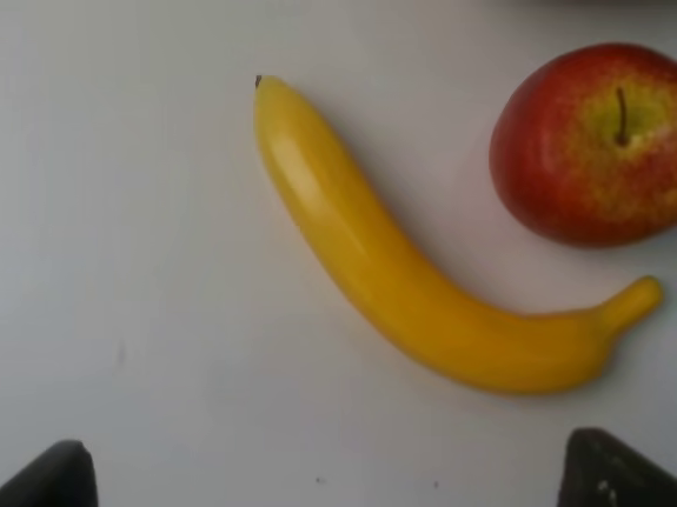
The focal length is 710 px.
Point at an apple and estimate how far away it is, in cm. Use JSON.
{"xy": [584, 158], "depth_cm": 25.9}
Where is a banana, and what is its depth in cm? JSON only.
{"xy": [495, 349], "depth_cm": 28.2}
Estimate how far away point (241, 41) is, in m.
0.320
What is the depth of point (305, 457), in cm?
31.4
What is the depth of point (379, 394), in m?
0.317
